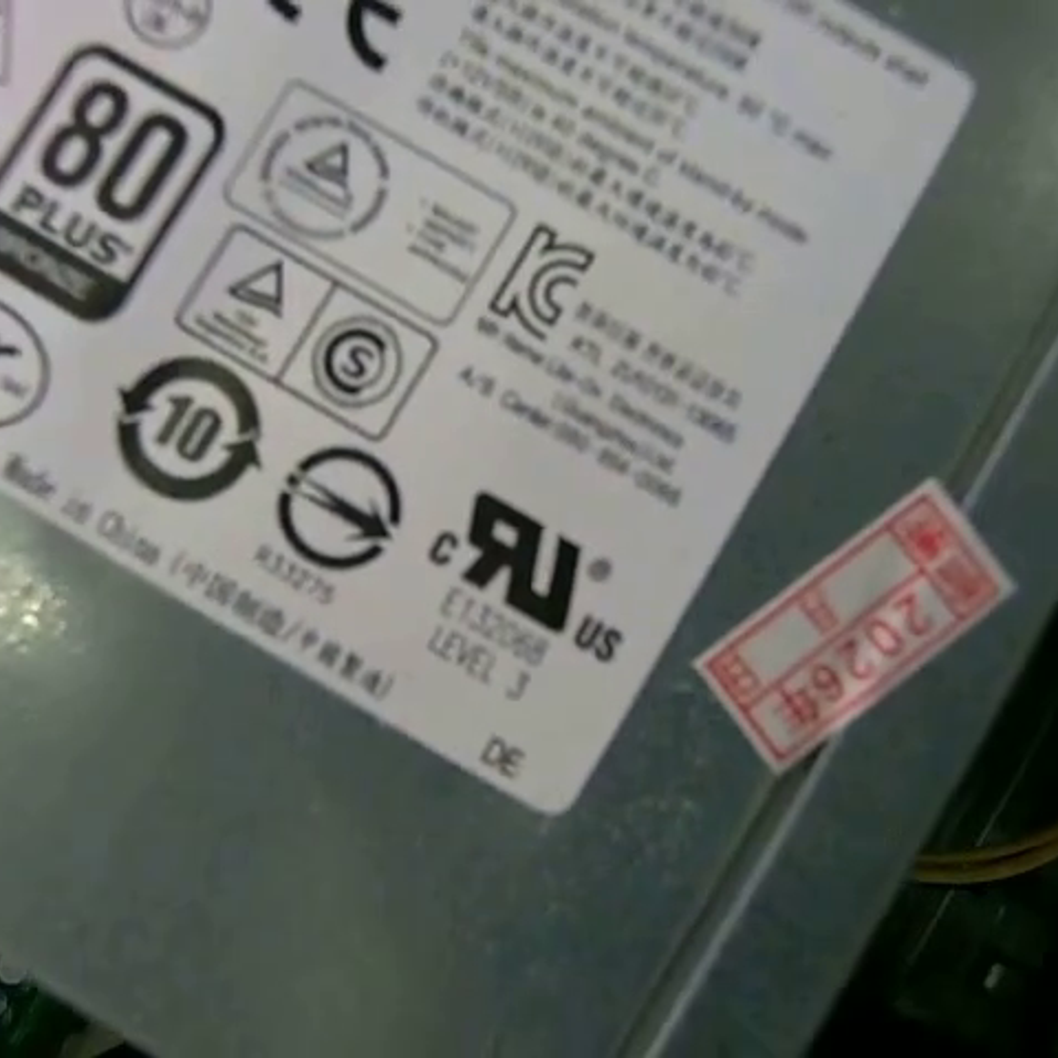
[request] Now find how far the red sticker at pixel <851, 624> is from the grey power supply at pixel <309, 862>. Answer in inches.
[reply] It comes to 1.1 inches.
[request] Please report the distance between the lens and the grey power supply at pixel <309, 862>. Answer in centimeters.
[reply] The camera is 4.2 centimeters from the grey power supply at pixel <309, 862>.
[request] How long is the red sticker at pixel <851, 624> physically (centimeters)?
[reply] Roughly 1.5 centimeters.
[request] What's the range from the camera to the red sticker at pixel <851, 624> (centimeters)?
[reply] About 4.2 centimeters from the camera.
